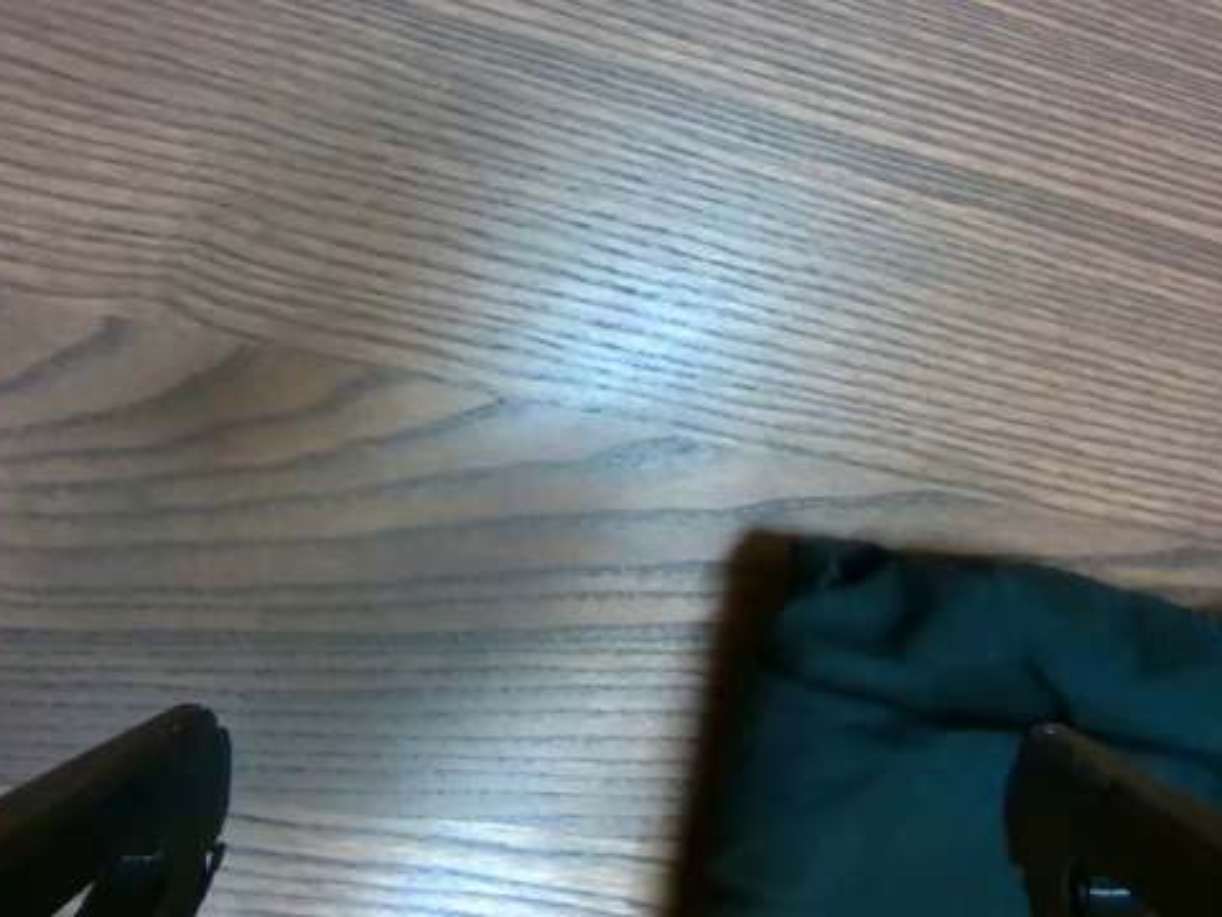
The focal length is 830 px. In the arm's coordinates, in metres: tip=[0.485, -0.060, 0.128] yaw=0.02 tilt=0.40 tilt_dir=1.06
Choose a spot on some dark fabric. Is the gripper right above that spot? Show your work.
Dark fabric: at (930, 653)
Going straight down, the gripper lands at: (518, 530)
Gap right in the picture ≈ 0.107 m
Gap up in the picture ≈ -0.031 m
Picture right, in the arm's axes = (cos(yaw), sin(yaw)) = (cos(0.02), sin(0.02)) = (1.000, 0.020)
Picture up, in the arm's axes = (-sin(yaw), cos(yaw)) = (-0.020, 1.000)
Move = gap right * picture right + gap up * picture up = 0.107 * (1.000, 0.020) + (-0.031) * (-0.020, 1.000) = (0.108, -0.029) m
Goal = tip + move = (0.485, -0.060) + (0.108, -0.029) = (0.593, -0.089) m
Distance to move = sqrt(0.108^2 + (-0.029)^2) = 0.112 m
Lined up (within 0.02 m)? 0.112 >= 0.02, so no
